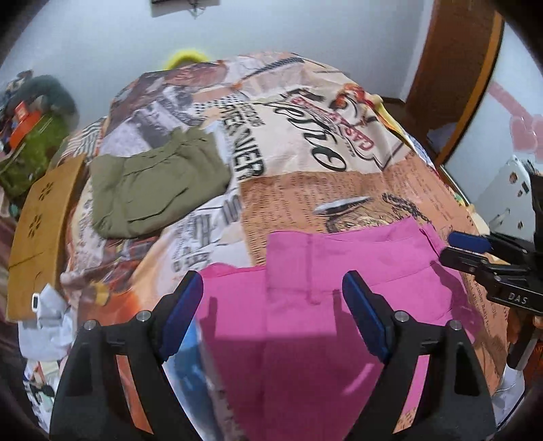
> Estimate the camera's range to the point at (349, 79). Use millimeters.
500mm
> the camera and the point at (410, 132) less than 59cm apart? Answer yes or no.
no
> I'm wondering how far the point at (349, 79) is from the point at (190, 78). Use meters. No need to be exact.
0.48m
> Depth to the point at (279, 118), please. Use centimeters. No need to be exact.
35cm
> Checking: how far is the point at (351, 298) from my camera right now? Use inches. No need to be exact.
4in
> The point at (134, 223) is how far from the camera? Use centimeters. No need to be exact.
28cm
